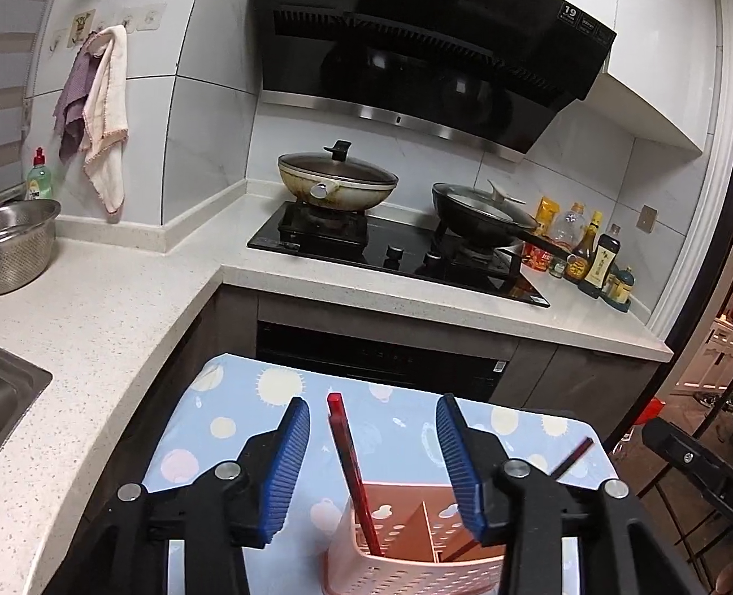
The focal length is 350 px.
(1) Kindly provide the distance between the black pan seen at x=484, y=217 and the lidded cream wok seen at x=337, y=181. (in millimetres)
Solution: Around 371 millimetres, point to point.
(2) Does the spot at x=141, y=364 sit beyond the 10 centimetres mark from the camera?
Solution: Yes.
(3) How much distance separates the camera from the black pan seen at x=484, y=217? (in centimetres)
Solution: I'd say 82.1 centimetres.
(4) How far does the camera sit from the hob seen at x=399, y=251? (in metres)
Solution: About 0.795 metres.
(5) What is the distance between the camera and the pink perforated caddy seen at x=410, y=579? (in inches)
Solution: The depth is 7.4 inches.
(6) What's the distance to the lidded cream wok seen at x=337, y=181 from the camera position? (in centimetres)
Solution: It's about 75.6 centimetres away.
